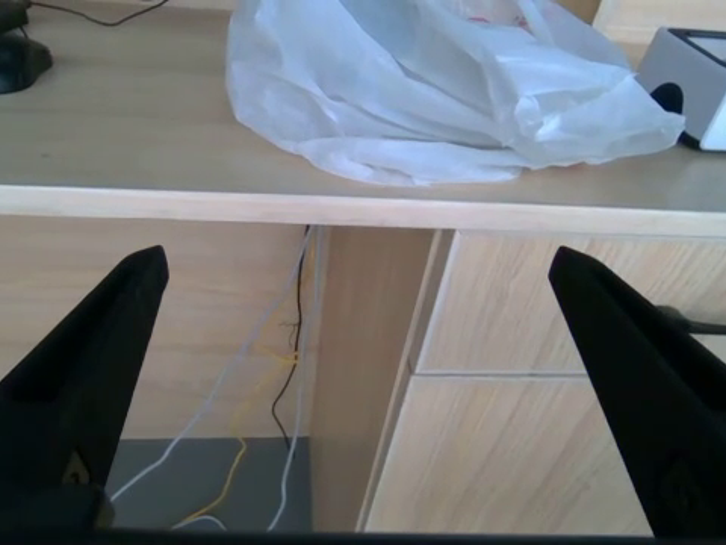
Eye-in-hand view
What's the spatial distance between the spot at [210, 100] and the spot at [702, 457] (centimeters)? 37.4 centimeters
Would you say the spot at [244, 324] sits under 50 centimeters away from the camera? no
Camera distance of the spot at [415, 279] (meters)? 0.357 meters
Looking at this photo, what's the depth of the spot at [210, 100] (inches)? 14.6 inches
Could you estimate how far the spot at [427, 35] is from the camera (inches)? 9.7 inches
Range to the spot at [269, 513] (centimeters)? 100.5 centimeters
